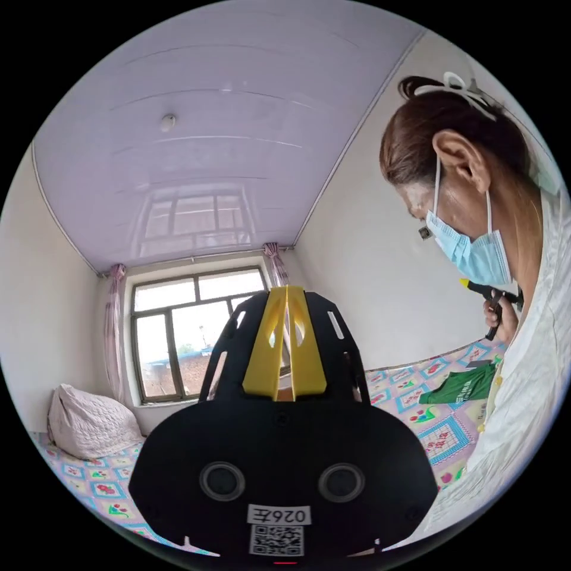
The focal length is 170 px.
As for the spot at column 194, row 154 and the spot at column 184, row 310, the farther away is the spot at column 184, row 310.
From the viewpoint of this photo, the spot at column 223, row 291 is 263 centimeters away.
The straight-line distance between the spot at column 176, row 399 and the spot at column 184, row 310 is 133 centimeters.
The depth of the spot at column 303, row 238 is 277 centimeters.
